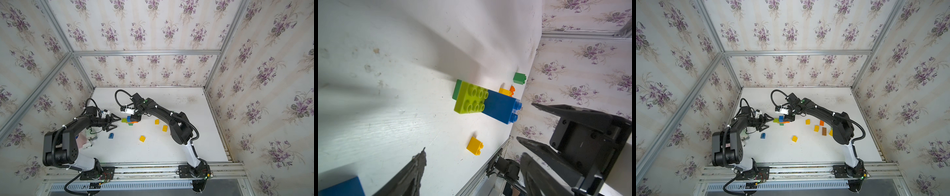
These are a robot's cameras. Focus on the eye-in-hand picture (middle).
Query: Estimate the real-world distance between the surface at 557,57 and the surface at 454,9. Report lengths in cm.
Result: I'd say 86.2cm.
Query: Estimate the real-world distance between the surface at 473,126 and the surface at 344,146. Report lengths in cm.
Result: I'd say 22.0cm.
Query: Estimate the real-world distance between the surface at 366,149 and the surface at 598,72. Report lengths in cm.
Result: I'd say 101.2cm.
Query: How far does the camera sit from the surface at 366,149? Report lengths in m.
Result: Close to 0.105m.
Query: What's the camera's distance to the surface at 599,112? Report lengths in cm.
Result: Roughly 14.2cm from the viewpoint.
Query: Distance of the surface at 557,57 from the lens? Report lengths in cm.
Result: It's about 74.1cm away.
